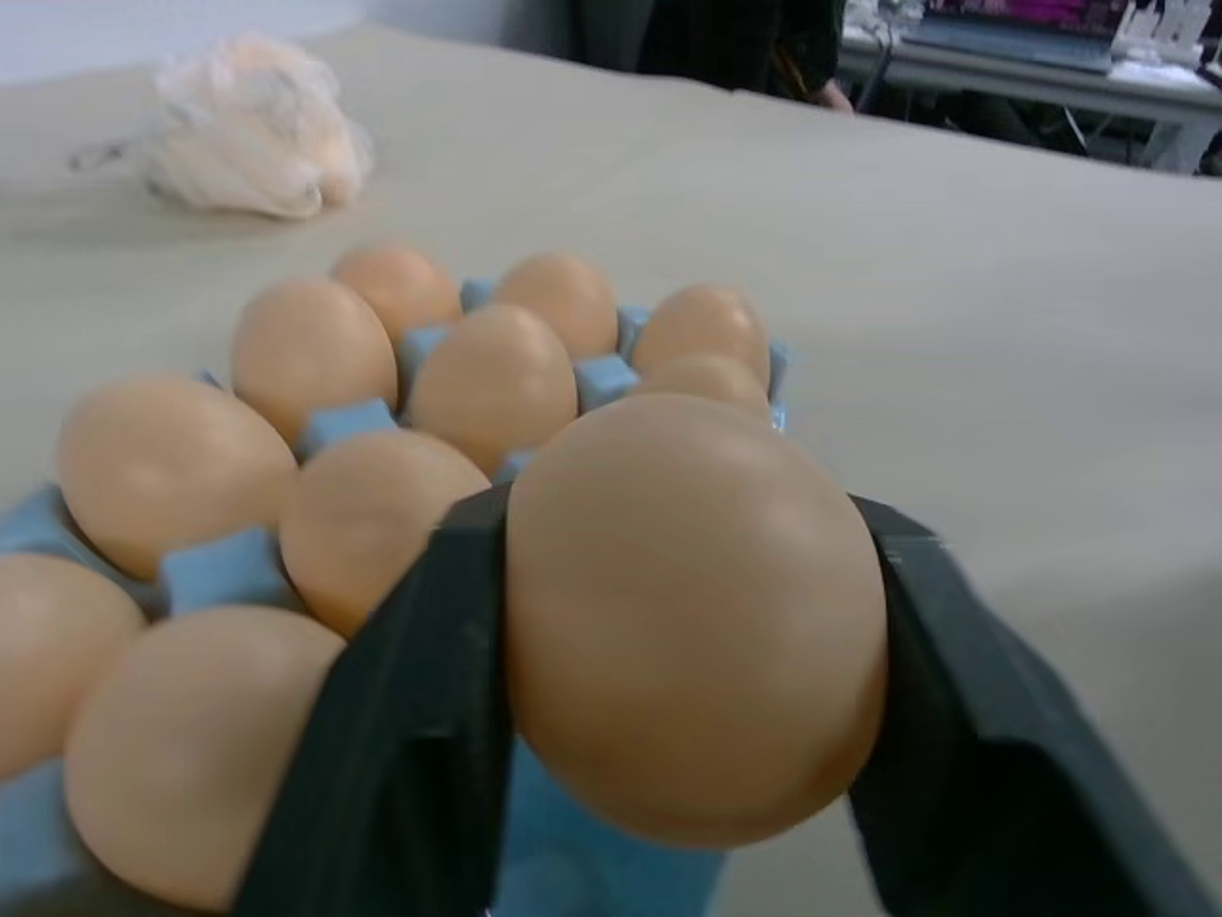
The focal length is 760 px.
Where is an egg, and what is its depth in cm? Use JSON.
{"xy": [697, 610], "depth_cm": 6.9}
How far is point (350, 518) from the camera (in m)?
0.126
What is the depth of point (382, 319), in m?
0.205
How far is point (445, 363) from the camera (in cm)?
18.0
